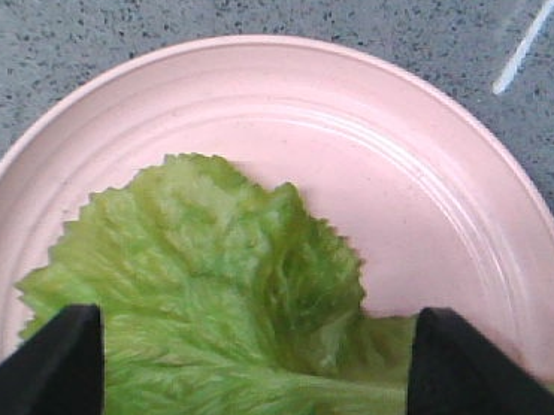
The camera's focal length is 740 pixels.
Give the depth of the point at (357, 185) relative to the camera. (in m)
0.264 metres
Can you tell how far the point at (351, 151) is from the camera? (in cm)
26.6 centimetres
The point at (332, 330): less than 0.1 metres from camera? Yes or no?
no
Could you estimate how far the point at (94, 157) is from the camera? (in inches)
10.0 inches
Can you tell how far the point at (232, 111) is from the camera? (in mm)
265 millimetres
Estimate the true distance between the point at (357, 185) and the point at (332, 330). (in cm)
5.3 centimetres
